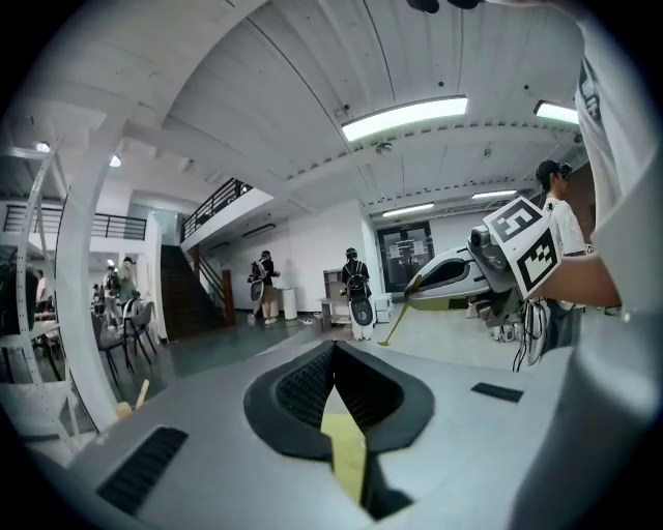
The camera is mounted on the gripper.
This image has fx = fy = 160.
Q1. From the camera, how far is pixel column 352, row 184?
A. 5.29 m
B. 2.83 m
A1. B

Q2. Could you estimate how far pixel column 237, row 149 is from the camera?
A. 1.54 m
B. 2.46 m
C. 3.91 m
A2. A

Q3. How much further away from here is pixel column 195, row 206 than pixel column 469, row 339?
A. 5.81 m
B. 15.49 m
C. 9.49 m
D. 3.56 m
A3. D

